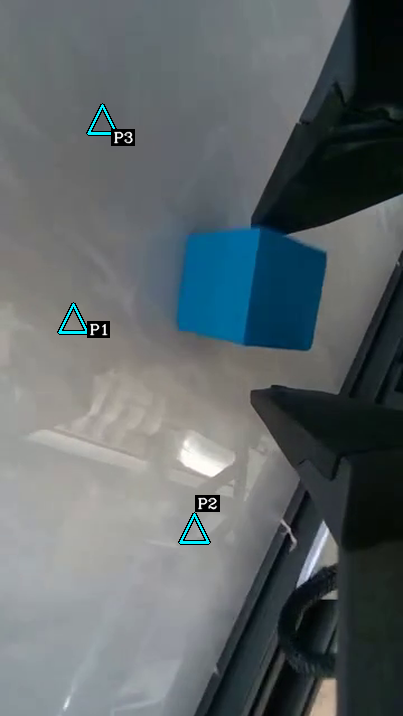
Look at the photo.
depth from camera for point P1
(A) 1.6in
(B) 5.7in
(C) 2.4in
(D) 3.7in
D
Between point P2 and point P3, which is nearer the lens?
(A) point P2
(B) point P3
B
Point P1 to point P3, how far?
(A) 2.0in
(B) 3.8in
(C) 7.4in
A
